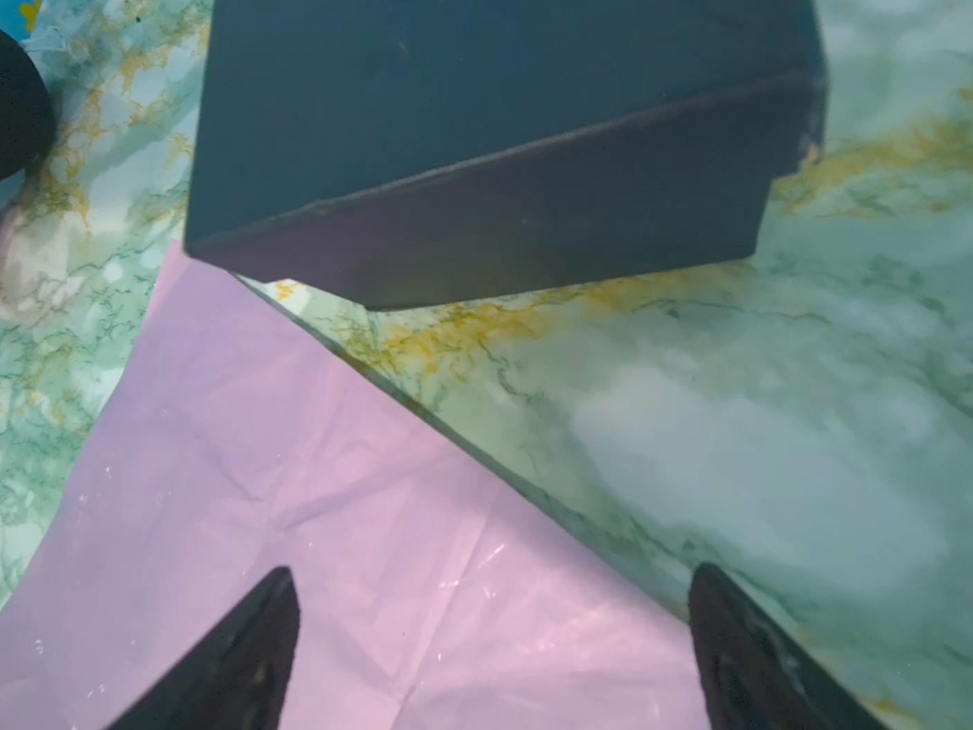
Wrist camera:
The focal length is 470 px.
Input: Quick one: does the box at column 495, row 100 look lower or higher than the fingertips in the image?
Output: Higher
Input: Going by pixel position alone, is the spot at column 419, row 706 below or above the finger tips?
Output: Below
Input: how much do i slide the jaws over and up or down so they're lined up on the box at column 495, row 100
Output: Right 0.1 in, up 3.3 in
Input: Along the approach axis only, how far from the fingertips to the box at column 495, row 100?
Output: 1.2 in
